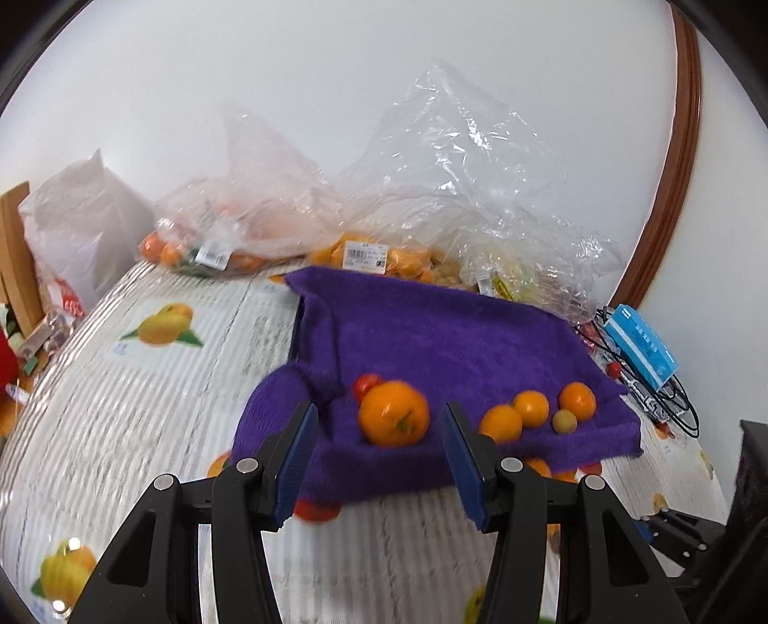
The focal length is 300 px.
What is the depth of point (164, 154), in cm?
32.3
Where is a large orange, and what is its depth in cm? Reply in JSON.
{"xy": [393, 416], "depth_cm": 16.3}
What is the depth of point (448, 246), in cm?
35.2
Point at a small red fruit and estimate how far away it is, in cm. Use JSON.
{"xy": [358, 386], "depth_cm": 20.0}
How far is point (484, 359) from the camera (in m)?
0.291
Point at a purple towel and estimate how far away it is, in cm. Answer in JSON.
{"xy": [470, 349], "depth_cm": 29.8}
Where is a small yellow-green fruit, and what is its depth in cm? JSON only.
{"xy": [564, 421], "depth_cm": 21.5}
